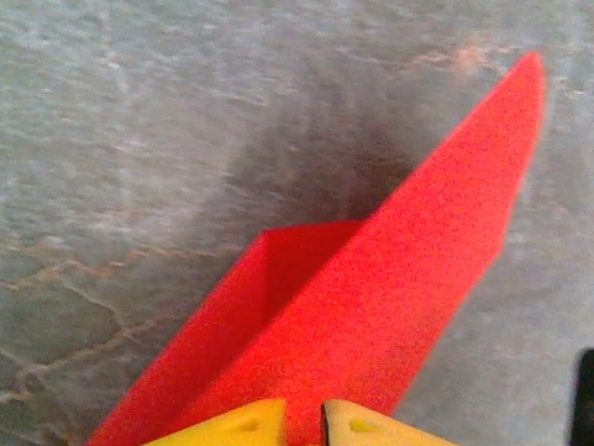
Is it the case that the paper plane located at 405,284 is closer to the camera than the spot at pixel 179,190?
Nope
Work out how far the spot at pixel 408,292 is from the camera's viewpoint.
About 14.7 cm
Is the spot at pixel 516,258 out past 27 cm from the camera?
Nope
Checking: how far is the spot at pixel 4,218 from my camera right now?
About 7.9 cm
